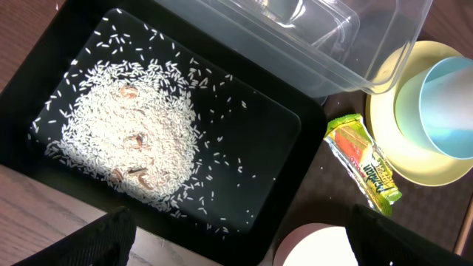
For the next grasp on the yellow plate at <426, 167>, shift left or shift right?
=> right
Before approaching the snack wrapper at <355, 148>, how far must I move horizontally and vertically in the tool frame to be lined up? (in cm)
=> 14.6cm to the right, then 7.5cm down
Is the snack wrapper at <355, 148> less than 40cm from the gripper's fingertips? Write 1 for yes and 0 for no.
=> 1
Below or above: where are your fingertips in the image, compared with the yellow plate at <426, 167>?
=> below
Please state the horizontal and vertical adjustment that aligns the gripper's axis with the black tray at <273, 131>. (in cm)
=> 4.2cm to the right, then 5.0cm down
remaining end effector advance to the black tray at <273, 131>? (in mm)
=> 183mm
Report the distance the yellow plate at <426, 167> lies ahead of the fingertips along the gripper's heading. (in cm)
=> 19.5cm
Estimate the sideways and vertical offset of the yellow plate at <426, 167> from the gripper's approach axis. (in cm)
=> 25.1cm to the right, then 10.8cm down
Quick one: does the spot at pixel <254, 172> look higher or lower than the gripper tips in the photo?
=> higher
